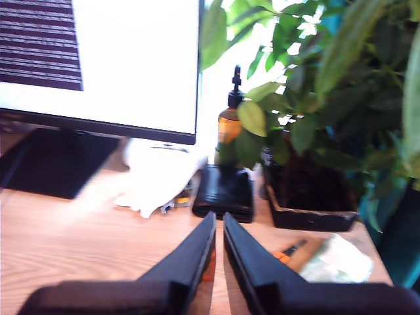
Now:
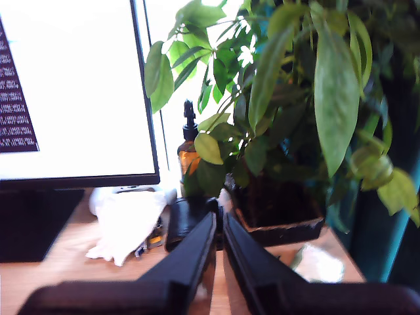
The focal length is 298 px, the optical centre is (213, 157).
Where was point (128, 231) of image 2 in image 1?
[157, 187]
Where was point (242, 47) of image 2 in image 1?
[304, 16]
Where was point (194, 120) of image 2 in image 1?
[239, 87]
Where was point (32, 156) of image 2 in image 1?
[76, 95]
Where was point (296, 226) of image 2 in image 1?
[329, 214]
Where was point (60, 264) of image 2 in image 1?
[89, 205]
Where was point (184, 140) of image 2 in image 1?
[227, 107]
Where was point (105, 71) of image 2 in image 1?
[161, 18]
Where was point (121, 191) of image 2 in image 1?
[156, 147]
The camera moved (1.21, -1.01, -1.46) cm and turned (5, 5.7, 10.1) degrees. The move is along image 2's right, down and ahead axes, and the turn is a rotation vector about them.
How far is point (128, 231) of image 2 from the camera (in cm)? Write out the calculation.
Match in image 1: (157, 187)
Lens distortion: small
Without the rotation = (157, 187) rotated by (-5, -5.7, -10.1) degrees = (133, 227)
Shift in x = 133 − 128 = 5 px, too small to triangulate
Depth by eye ≈ 46.5 cm
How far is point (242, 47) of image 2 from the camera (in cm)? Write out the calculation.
Match in image 1: (304, 16)
Lens distortion: small
Without the rotation = (304, 16) rotated by (-5, -5.7, -10.1) degrees = (248, 39)
Shift in y = 39 − 47 = -8 px, too small to triangulate
Depth by eye ≈ 50.3 cm
